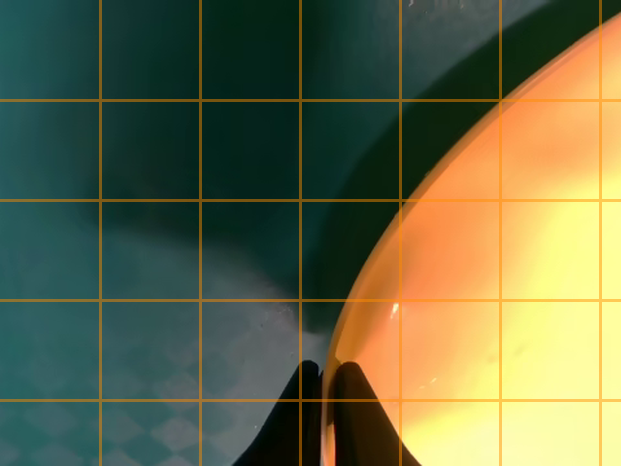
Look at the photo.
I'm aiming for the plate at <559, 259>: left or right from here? Right
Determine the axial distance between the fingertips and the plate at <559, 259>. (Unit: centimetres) About 2.6 centimetres
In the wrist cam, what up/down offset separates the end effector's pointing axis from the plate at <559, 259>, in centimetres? 1.7 centimetres up
